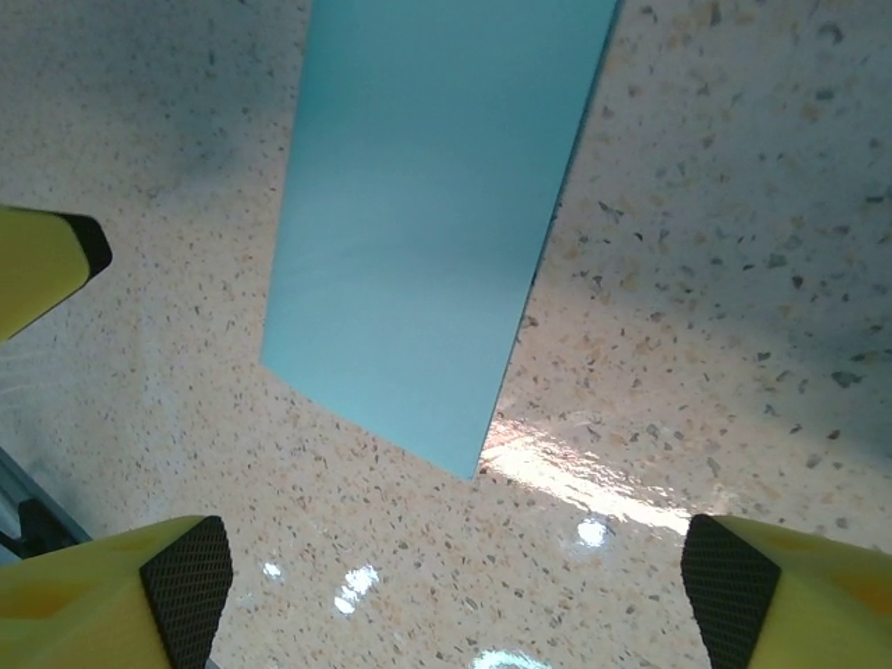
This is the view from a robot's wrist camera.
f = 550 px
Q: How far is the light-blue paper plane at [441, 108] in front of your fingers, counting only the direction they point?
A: 0.099 m
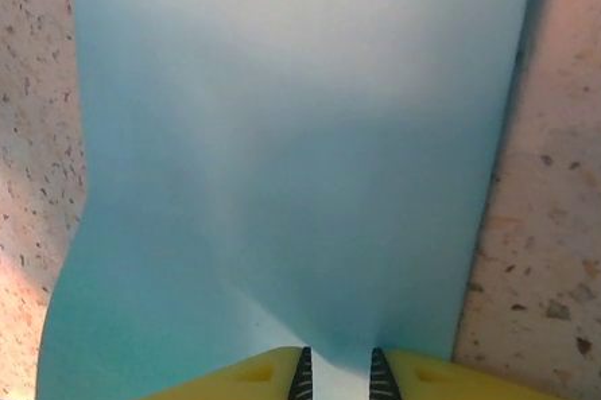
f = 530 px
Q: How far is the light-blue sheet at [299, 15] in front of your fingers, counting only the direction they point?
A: 0.015 m
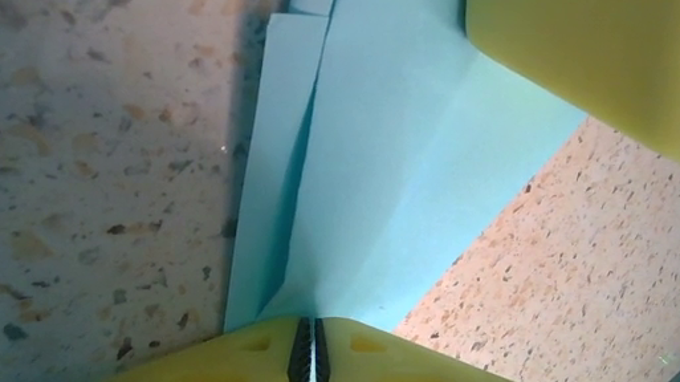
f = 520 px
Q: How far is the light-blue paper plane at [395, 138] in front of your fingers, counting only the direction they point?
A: 0.012 m
